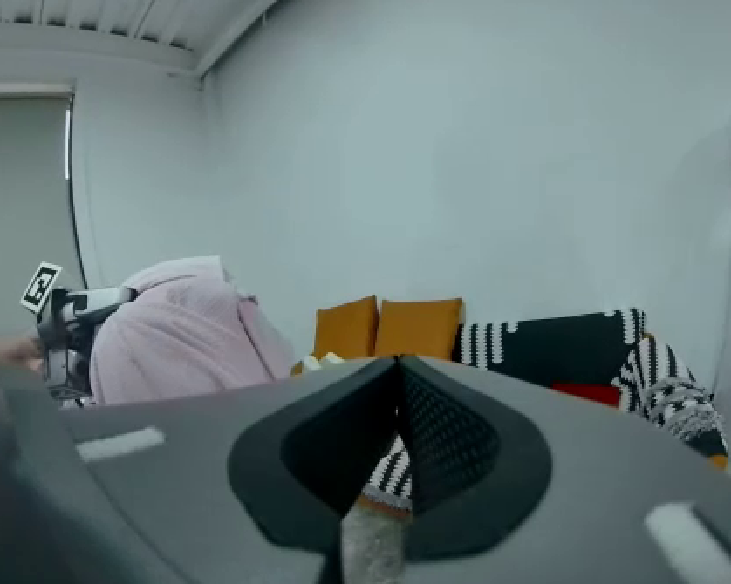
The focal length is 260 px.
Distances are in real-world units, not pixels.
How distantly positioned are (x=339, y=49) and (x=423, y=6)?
501 mm

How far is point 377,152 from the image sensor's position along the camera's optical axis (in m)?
1.130

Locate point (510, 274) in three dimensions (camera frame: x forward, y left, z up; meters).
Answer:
(0.989, -0.594, 0.054)

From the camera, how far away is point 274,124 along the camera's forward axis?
1428mm

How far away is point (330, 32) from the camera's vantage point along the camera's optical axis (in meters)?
1.012

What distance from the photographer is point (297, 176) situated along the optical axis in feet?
4.766

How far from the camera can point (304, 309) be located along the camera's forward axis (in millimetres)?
1764

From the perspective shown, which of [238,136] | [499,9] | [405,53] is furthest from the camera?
[238,136]

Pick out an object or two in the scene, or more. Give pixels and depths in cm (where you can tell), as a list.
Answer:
- sofa (546,347): 93.4 cm
- cloth (180,333)

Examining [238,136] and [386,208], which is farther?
[238,136]

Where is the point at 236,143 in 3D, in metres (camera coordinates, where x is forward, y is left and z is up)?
(1.691, 1.001, 1.051)

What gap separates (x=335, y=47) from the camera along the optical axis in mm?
1033

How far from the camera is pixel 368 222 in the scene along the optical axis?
50.62 inches

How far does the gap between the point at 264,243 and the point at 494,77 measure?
1693 mm

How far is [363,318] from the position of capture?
136.3 cm

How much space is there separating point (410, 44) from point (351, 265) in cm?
115.4

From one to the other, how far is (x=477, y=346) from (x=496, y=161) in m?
0.792

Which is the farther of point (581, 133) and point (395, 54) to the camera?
point (395, 54)
